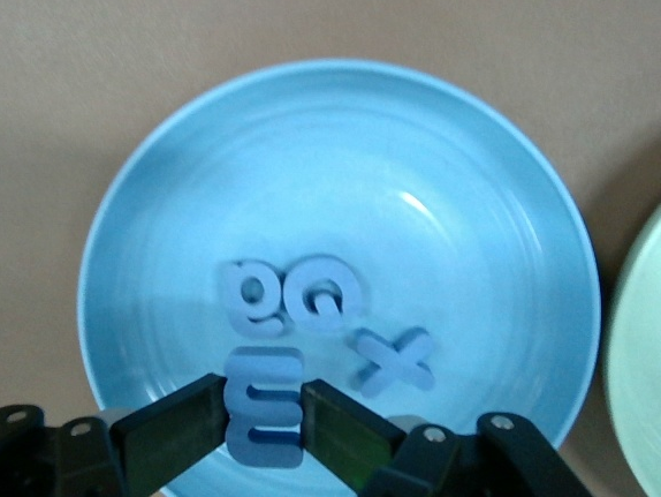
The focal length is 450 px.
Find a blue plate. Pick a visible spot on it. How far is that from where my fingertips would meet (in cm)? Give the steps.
Where the fingertips would meet: at (268, 394), depth: about 16.4 cm
Blue plate: at (370, 165), depth: about 17.7 cm
Ahead = object depth - fingertip depth = 17.7 - 16.4 = 1.3 cm
Right of the fingertips: about 4.0 cm
Down from the fingertips: about -8.6 cm
Total distance = sqrt(ahead^2 + right^2 + down^2) = sqrt(1.3^2 + 4.0^2 + (-8.6)^2) = 9.6 cm
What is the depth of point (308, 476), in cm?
19.8
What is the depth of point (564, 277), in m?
0.168
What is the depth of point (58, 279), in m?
0.201
